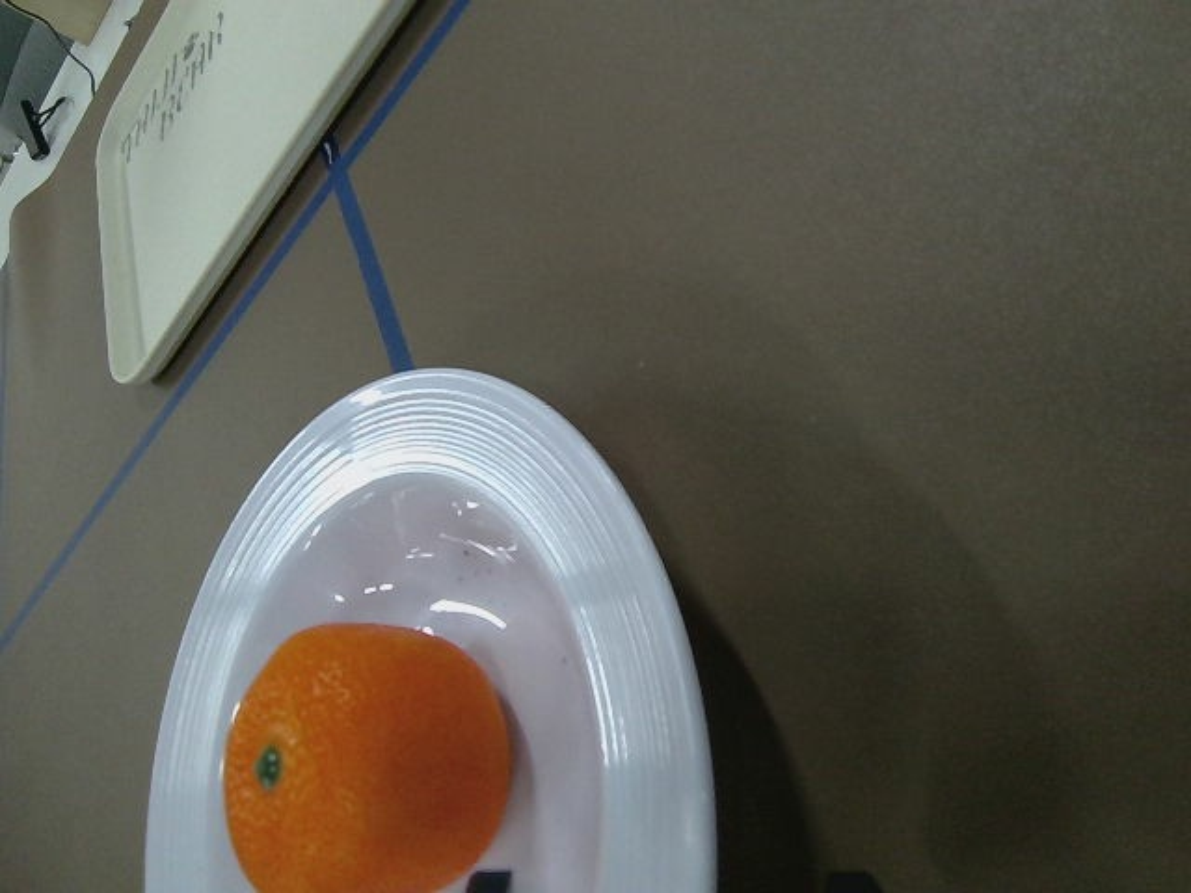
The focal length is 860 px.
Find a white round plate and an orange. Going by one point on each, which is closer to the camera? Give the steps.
White round plate: at (440, 506), depth ≈ 23.5 cm
Orange: at (365, 761), depth ≈ 18.3 cm
Comparison: 18.3 < 23.5
Closer: orange
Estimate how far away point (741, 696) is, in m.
0.192
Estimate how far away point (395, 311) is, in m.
0.320
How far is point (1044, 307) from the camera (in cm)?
16.8
